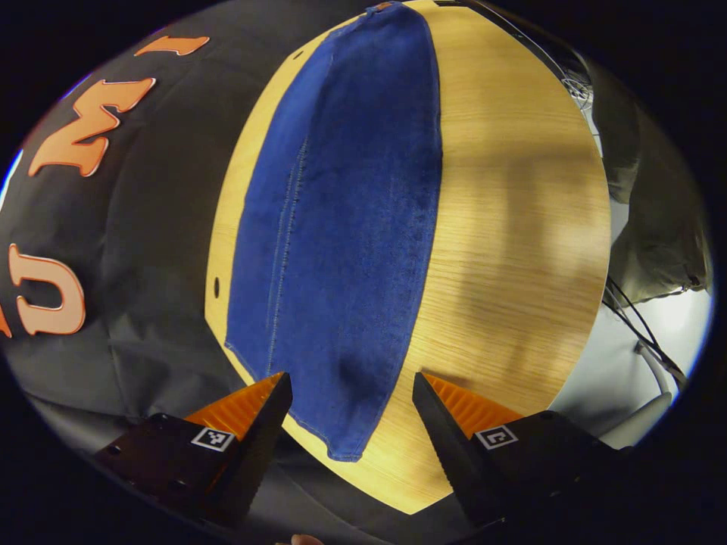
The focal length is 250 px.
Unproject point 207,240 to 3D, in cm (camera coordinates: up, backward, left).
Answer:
(9.5, -51.9, 39.5)

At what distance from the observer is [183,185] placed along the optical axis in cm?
42.5

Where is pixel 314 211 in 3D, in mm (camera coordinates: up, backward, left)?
(69, -230, 48)

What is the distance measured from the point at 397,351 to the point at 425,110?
212 mm

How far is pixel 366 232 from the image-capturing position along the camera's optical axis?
187 millimetres

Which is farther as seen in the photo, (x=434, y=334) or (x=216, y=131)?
(x=216, y=131)

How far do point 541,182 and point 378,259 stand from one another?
0.13 meters

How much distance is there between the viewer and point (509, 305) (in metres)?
0.12

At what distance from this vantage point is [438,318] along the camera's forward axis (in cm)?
14.6

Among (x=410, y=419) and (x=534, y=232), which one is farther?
(x=410, y=419)

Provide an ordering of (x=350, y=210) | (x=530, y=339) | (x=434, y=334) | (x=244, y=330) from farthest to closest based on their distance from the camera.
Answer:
(x=244, y=330)
(x=350, y=210)
(x=434, y=334)
(x=530, y=339)

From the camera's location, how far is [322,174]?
22.5 cm

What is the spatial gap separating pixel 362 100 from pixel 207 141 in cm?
48.7

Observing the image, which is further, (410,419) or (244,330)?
(244,330)

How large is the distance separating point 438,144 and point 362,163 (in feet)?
0.24

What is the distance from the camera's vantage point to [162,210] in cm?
40.0

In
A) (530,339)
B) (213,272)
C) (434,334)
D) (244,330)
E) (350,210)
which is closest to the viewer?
(530,339)

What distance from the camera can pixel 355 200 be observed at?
19.6 cm

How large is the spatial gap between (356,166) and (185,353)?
0.63 m

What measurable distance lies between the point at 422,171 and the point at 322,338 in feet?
0.60

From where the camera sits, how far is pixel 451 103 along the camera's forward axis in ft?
0.43

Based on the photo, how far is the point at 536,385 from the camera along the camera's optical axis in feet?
0.32

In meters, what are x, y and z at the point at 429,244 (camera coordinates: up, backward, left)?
(0.020, -0.152, -0.042)
